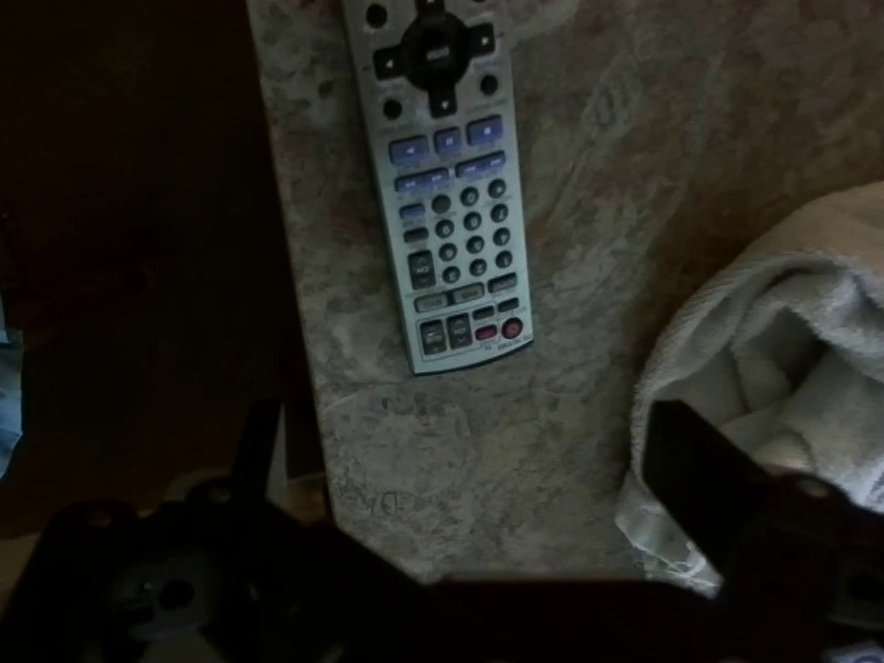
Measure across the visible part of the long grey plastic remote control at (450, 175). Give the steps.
Real size ~ 5.0 cm
Edges: (377, 189), (519, 163)
Size in the image = sqrt((519 - 377)**2 + (189 - 163)**2) = 144 px
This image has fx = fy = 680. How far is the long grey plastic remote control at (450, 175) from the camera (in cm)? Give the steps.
Distance = focal length * real size / size in the image = 680 * 5.0 / 144 = 23.6 cm
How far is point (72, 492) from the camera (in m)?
0.89
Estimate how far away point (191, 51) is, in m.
0.72
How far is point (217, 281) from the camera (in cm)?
81.1
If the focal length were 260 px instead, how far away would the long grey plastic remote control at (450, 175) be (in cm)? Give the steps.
Distance = focal length * real size / size in the image = 260 * 5.0 / 144 = 9.0 cm
